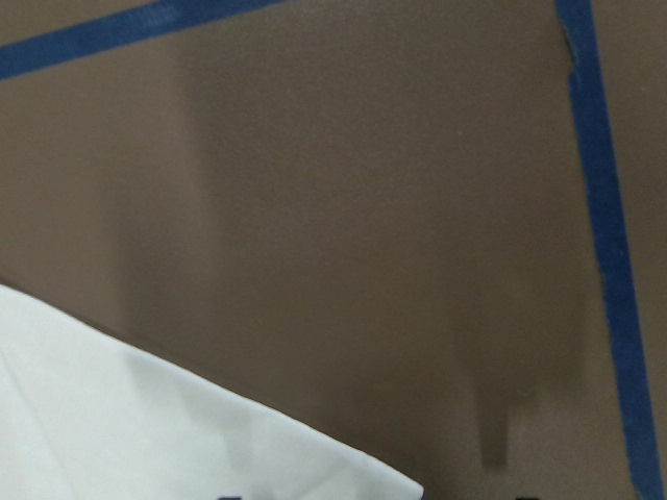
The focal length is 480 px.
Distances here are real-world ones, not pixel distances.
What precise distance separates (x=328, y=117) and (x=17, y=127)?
10.4 centimetres

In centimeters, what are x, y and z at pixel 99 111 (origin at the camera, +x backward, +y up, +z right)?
(-15.7, 4.5, -7.7)

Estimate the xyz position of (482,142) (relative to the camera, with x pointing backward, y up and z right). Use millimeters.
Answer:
(-149, 33, 46)

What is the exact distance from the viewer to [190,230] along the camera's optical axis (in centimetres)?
16.1

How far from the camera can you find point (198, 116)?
15.5cm

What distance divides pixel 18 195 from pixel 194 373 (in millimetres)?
85

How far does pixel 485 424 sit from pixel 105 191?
149 millimetres

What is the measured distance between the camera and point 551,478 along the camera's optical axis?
0.536 ft

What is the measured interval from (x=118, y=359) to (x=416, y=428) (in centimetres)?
10.6

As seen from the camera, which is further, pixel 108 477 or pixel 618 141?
pixel 108 477

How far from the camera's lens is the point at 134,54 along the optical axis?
15.3cm

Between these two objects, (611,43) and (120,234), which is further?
(120,234)

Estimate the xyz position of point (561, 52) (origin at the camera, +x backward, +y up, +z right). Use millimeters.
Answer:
(-144, 59, 68)

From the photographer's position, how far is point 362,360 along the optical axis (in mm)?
163

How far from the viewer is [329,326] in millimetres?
162

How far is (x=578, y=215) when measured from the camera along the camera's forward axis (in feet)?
0.493

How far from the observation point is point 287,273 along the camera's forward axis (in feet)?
0.525

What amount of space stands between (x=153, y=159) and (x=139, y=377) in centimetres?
7.5

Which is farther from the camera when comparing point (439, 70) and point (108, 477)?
point (108, 477)

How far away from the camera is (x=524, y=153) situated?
14.9cm

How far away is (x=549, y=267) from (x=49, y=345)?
0.562 feet
